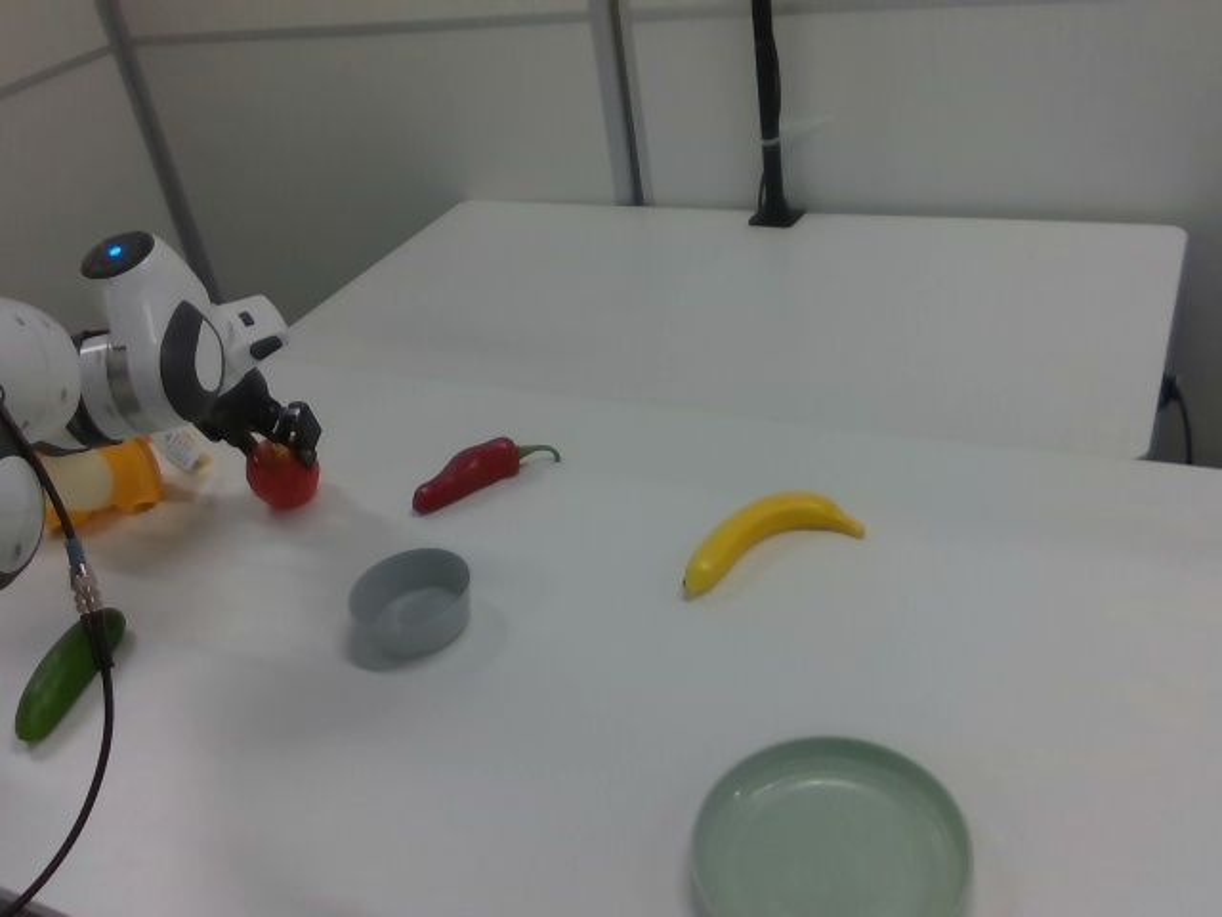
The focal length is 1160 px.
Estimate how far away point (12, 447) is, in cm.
67.8
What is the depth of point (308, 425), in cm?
125.8
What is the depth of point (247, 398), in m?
1.20
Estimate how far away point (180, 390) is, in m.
1.02
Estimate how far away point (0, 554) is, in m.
0.66
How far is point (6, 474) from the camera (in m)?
0.66
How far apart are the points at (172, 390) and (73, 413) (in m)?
0.18
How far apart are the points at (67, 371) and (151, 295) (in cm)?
23.4
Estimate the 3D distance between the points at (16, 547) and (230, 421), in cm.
55.3
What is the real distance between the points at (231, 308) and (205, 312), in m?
0.08
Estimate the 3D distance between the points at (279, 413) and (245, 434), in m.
0.11
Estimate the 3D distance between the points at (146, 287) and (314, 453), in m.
0.33
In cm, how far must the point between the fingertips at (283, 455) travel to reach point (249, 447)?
3.9
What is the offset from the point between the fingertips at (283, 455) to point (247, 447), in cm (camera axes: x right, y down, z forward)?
-3.9, -0.9, -1.1
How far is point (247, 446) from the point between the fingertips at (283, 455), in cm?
4.1
